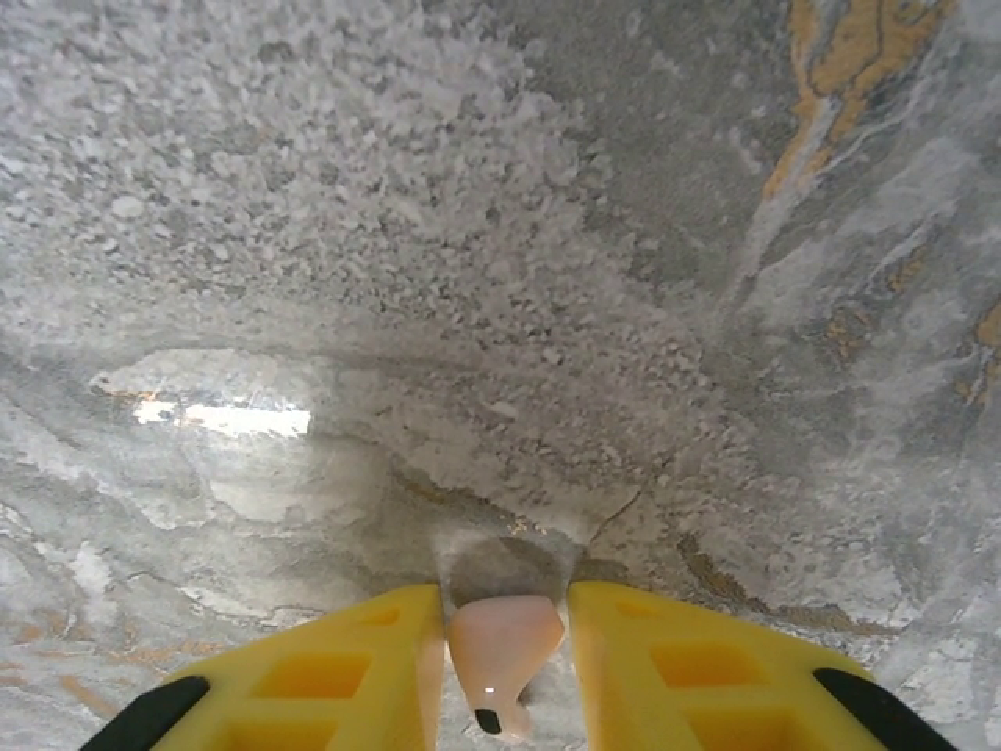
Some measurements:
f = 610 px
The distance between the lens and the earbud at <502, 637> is 9 cm.
